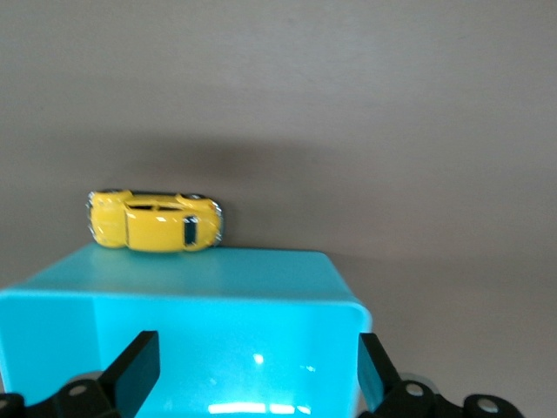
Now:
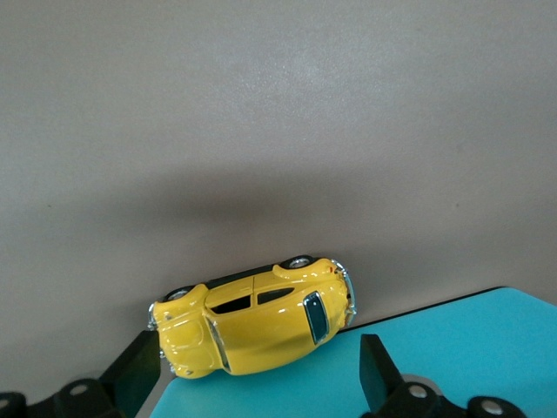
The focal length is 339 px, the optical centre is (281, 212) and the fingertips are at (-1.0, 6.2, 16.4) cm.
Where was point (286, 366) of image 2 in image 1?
[164, 254]
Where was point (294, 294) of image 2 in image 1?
[180, 213]
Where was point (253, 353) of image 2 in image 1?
[144, 238]
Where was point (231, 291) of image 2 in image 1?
[145, 199]
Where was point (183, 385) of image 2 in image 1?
[98, 246]
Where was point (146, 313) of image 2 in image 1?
[88, 198]
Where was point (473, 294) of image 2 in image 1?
[298, 250]
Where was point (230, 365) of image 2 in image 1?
[129, 242]
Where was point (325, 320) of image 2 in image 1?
[195, 235]
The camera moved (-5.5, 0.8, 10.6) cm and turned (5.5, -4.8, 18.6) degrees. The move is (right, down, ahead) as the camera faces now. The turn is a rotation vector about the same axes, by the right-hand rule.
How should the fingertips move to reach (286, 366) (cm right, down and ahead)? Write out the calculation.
Match in image 1: (164, 254)
Lens distortion: small
Without the rotation = (164, 254) rotated by (-5.5, 4.8, -18.6) degrees = (217, 316)
Disparity in x = 217 - 286 = -69 px
Pixels from centre = 217 - 281 = -64 px
Depth = (focal length * move right - pixels from centre * move ahead) / disparity = (339 * (-5.5) - (-64) * 10.6) / (-69) = (-1864.5 - (-678.4)) / (-69) = -1186.1 / (-69) = 17.2 cm
Right of the camera = (x - centre x) * depth / focal length = (286 - 281) * 17.2 / 339 = 0.3 cm
Down from the camera = (y - centre y) * depth / focal length = (366 - 212) * 17.2 / 339 = 7.8 cm
Offset = (right, down, depth) - fingertips = (0.3, 7.8, 17.2) - (-1.0, 6.2, 16.4) = (1.3, 1.6, 0.8) cm
Between the fingers? maybe
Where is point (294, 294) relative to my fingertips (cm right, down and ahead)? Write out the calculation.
Match in image 1: (180, 213)
Lens distortion: small
Without the rotation = (180, 213) rotated by (-5.5, 4.8, -18.6) degrees = (220, 272)
Disparity in x = 220 - 294 = -74 px
Pixels from centre = 220 - 281 = -61 px
Depth = (focal length * move right - pixels from centre * move ahead) / disparity = (339 * (-5.5) - (-61) * 10.6) / (-74) = (-1864.5 - (-646.6)) / (-74) = -1217.9 / (-74) = 16.5 cm
Right of the camera = (x - centre x) * depth / focal length = (294 - 281) * 16.5 / 339 = 0.6 cm
Down from the camera = (y - centre y) * depth / focal length = (294 - 212) * 16.5 / 339 = 4.0 cm
Offset = (right, down, depth) - fingertips = (0.6, 4.0, 16.5) - (-1.0, 6.2, 16.4) = (1.6, -2.2, 0.1) cm
Between the fingers? no
